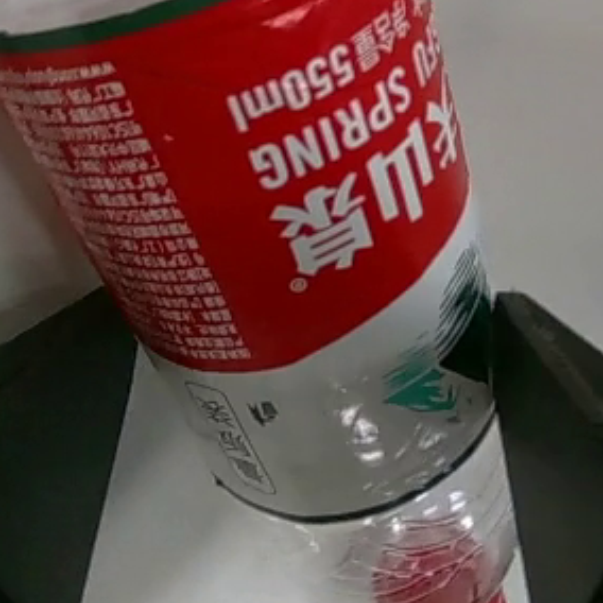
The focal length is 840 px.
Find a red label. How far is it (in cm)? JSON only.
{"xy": [249, 143], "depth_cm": 9.2}
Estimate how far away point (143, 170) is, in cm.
9.3
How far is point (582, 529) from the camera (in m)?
0.088
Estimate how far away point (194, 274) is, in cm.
10.2
